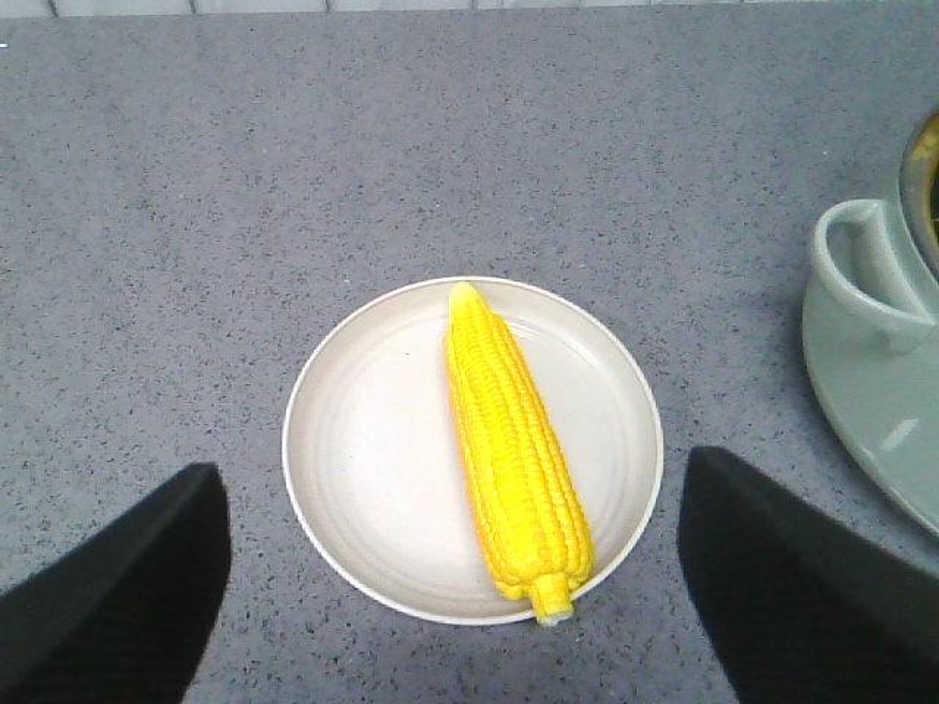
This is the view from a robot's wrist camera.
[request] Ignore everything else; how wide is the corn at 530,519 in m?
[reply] 0.046 m
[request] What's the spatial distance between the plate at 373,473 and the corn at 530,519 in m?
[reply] 0.098 m
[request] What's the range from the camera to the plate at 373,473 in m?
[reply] 0.382 m
